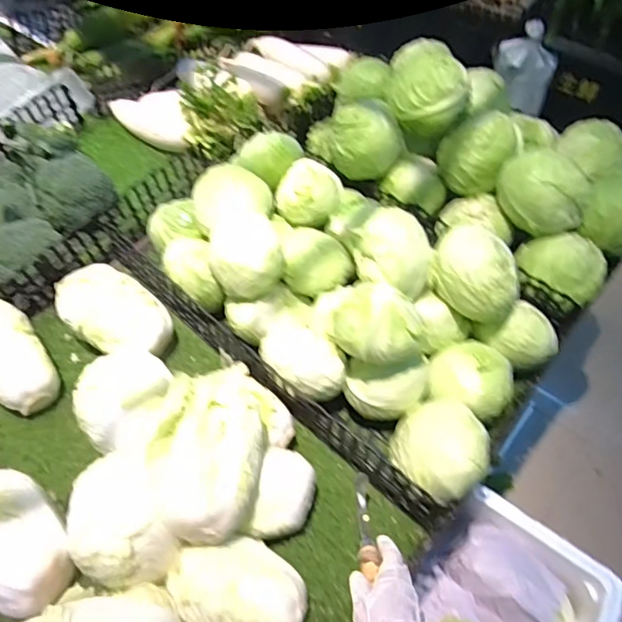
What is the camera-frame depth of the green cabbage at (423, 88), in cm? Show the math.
Edges: (428, 38), (428, 138)
Actual size across the view: about 18.2 cm
Apparent size = 138 - 38 = 100 px
Focal length: about 500 px
Depth = focal length * actual size / apparent size = 500 * 18.2 / 100 = 91.0 cm
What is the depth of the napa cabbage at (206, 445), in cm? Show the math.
Edges: (212, 372), (211, 544)
Actual size across the view: about 20.9 cm
Apparent size = sqrt((212 - 211)^2 + (544 - 372)^2) = 172 px
Depth = focal length * actual size / apparent size = 500 * 20.9 / 172 = 60.8 cm
